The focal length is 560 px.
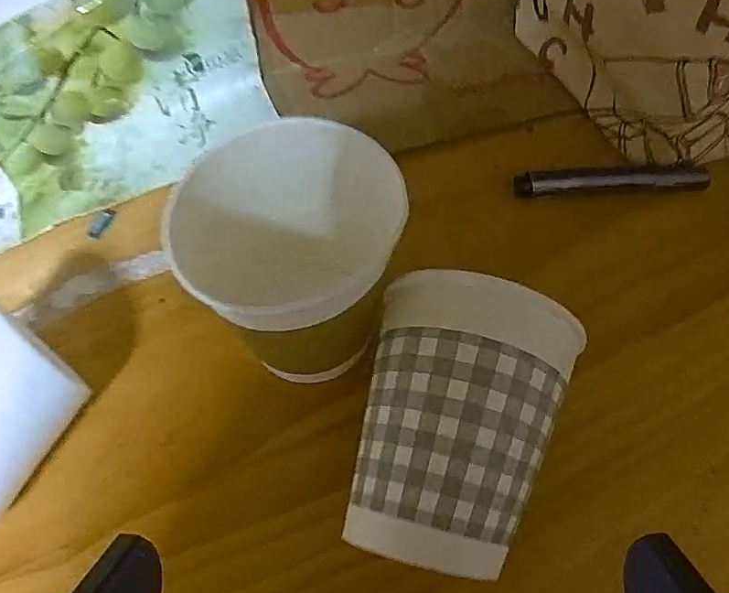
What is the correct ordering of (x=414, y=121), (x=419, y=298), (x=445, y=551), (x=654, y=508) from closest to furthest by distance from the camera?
1. (x=445, y=551)
2. (x=419, y=298)
3. (x=654, y=508)
4. (x=414, y=121)

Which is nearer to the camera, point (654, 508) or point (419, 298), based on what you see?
point (419, 298)

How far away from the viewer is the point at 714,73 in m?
0.209

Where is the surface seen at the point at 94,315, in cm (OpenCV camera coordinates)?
(-12.6, 0.5, 24.2)

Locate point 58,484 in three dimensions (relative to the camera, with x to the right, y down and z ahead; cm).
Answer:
(-13.2, 7.5, 20.5)

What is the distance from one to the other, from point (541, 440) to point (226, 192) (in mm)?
124

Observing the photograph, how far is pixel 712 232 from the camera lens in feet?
0.844

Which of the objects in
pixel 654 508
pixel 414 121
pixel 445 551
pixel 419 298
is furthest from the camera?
pixel 414 121

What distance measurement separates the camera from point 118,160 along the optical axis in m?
0.285

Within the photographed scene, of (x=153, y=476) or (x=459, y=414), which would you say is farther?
(x=153, y=476)

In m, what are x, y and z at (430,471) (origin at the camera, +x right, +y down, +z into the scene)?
(0.019, 0.049, 0.153)

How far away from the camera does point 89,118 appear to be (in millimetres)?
268

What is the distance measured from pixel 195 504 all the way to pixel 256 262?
10.5 cm

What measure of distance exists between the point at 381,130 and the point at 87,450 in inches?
8.22

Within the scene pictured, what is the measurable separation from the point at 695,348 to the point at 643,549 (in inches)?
6.61

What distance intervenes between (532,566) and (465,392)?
0.279 feet

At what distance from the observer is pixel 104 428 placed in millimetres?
216

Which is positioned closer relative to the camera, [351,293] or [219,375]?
[351,293]

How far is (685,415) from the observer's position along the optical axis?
211mm

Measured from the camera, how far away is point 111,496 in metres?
0.203

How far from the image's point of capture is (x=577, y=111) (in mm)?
295

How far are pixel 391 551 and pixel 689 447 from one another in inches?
5.62

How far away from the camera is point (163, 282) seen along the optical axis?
0.816 ft
